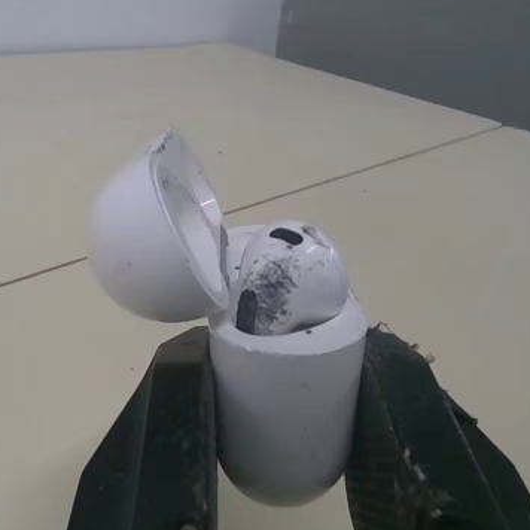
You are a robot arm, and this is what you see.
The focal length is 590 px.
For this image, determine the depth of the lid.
Roughly 0.066 meters
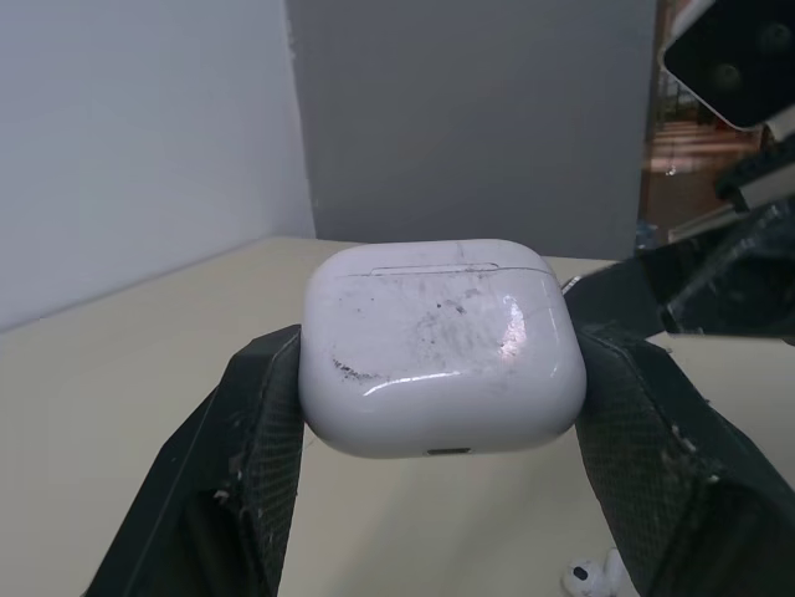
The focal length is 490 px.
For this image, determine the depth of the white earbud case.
Roughly 0.084 meters
